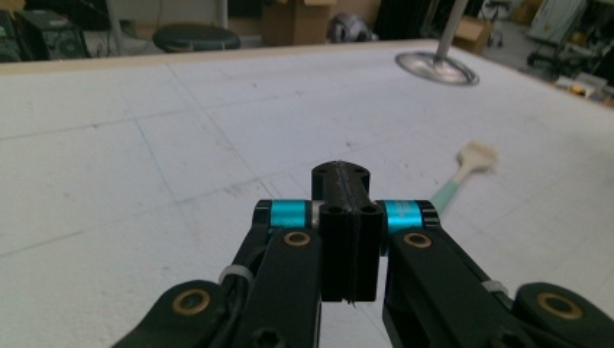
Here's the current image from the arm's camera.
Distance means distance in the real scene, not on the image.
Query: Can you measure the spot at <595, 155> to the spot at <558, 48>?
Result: About 370 cm
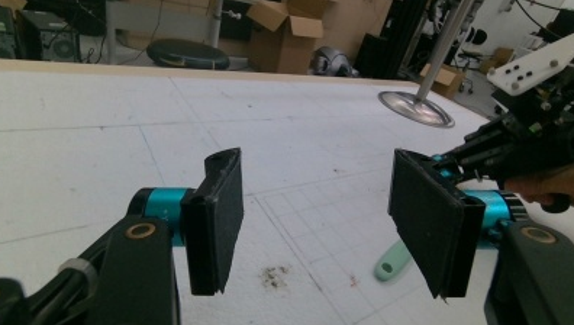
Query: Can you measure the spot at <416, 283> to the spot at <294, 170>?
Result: About 15 cm
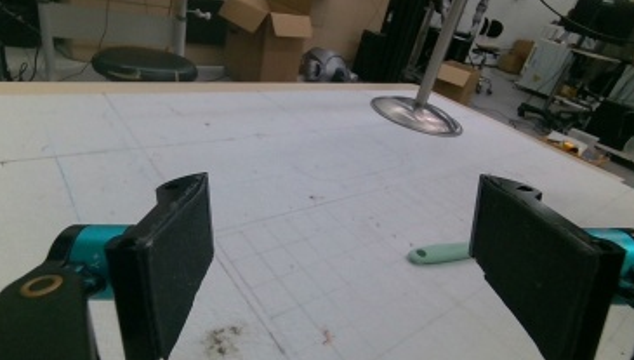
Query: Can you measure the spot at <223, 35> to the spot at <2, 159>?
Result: About 255 cm
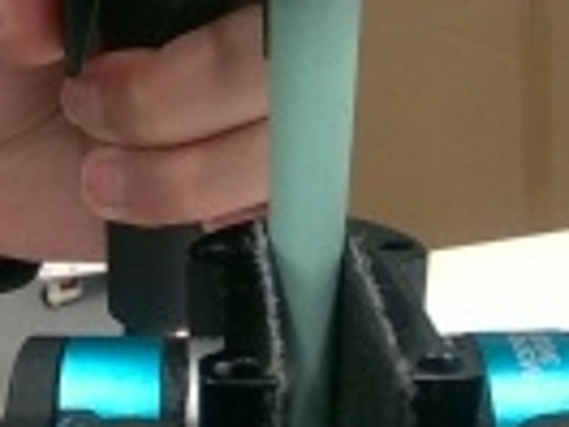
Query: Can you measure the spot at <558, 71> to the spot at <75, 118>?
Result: About 177 cm
